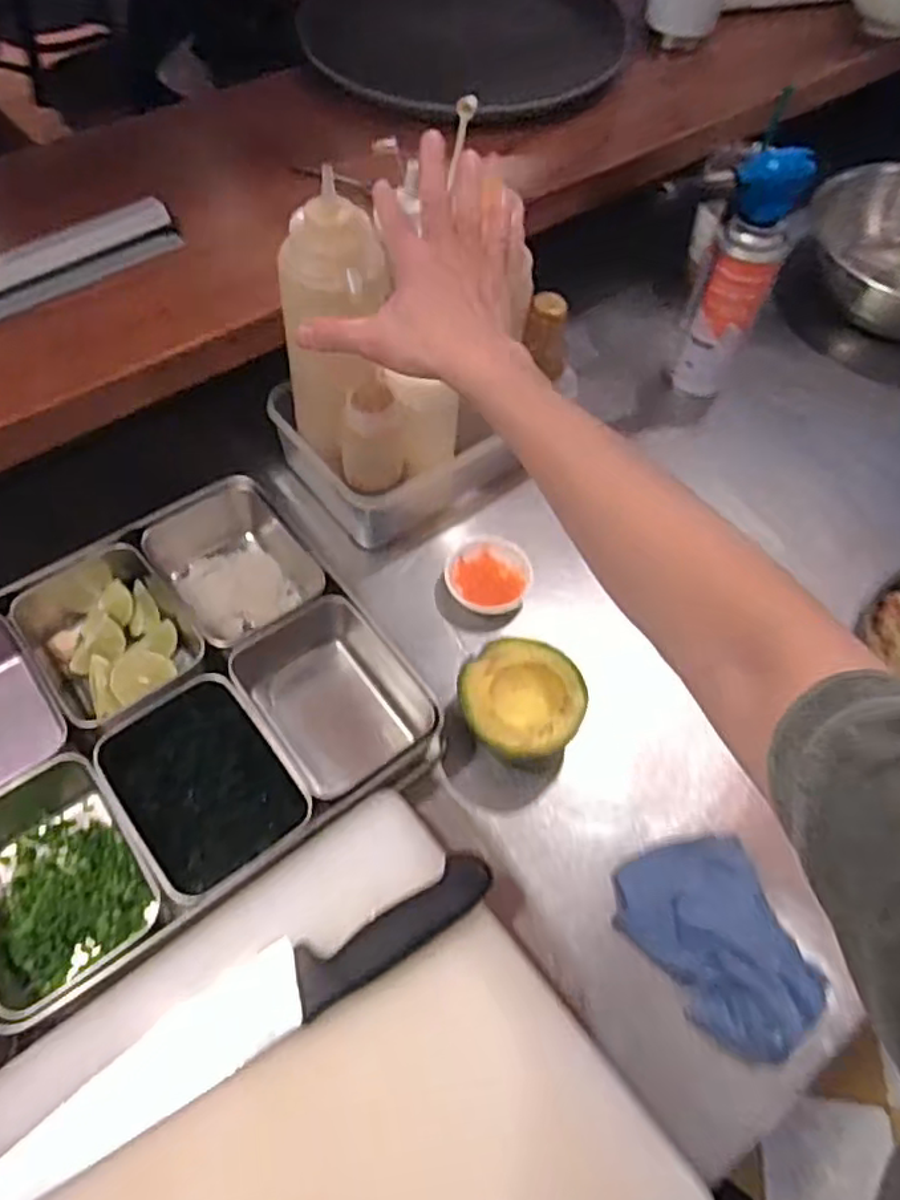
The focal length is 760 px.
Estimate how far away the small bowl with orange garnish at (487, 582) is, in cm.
66.4
